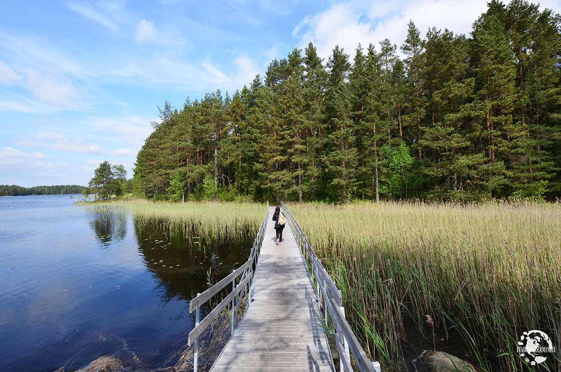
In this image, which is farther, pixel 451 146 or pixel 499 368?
pixel 451 146

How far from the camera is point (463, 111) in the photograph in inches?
760

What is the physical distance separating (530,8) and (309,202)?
93.9ft

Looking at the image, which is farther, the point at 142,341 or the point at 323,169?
the point at 323,169

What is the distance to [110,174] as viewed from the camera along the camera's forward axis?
64.4 meters

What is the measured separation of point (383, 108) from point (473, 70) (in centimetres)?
813

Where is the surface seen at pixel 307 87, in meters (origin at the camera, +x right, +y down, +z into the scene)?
(4.14, -15.13, 34.78)

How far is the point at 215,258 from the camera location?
39.7 feet

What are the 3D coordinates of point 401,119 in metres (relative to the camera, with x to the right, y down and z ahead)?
(15.14, -8.28, 28.20)

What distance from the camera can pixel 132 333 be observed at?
6059 millimetres

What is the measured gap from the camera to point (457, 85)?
19.7 metres

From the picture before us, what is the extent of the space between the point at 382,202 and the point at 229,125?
2759cm

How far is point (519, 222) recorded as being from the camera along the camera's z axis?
7992mm

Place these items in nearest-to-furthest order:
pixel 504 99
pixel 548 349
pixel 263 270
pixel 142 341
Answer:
pixel 548 349 → pixel 142 341 → pixel 263 270 → pixel 504 99

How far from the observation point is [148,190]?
59.7m

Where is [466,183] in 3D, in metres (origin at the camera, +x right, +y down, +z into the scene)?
(17.56, -0.27, 21.31)

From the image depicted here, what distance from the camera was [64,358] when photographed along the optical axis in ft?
16.8

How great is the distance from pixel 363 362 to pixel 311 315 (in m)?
3.42

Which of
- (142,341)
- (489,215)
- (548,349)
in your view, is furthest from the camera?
(489,215)

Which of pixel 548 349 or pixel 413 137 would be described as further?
pixel 413 137

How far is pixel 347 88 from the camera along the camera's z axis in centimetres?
2956

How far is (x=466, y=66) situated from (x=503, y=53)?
2.83 metres

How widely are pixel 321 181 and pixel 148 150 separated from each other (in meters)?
43.0
